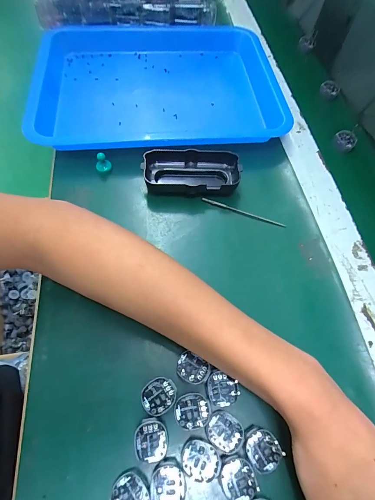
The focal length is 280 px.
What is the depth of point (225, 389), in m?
0.226
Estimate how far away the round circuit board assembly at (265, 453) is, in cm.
21.0
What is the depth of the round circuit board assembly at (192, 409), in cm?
22.0
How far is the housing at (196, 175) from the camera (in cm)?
33.2
